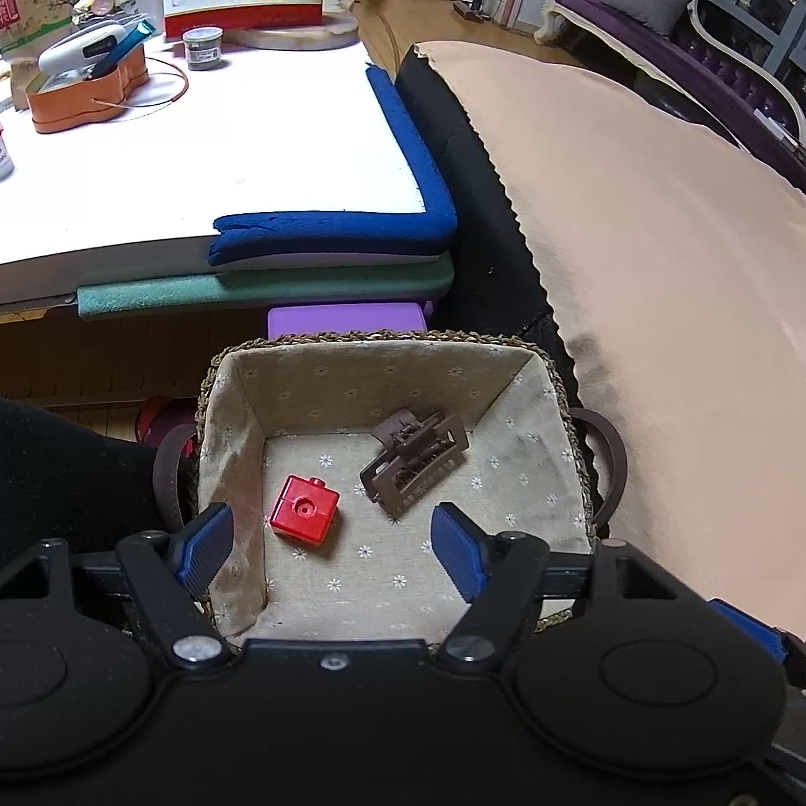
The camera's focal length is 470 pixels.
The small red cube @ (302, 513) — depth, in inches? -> About 11.4 inches.
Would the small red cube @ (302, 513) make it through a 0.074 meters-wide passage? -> yep
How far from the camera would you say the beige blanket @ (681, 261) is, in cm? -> Roughly 28.5 centimeters from the viewpoint.
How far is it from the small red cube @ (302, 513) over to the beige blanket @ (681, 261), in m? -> Just about 0.353 meters.
